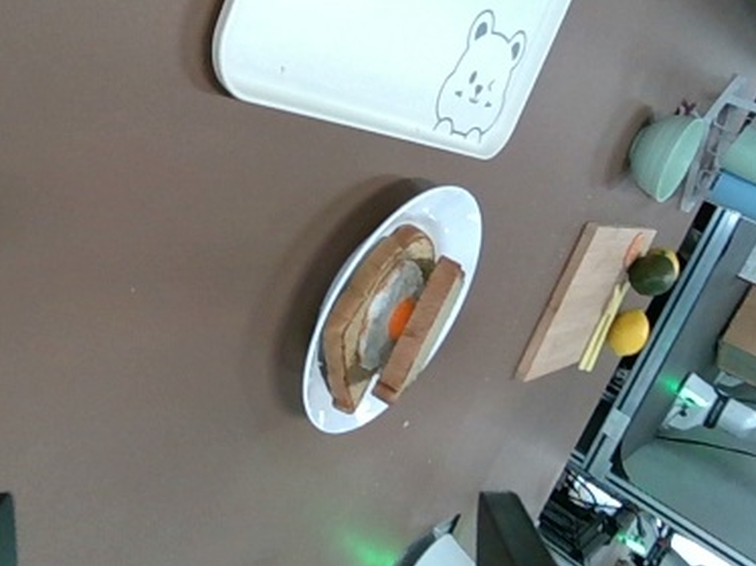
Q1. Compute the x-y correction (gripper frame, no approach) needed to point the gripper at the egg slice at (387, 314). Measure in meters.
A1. 0.077 right, then 0.053 down

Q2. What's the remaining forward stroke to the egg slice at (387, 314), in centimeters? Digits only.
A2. 43.2

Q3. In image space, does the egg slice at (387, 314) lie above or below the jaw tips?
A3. above

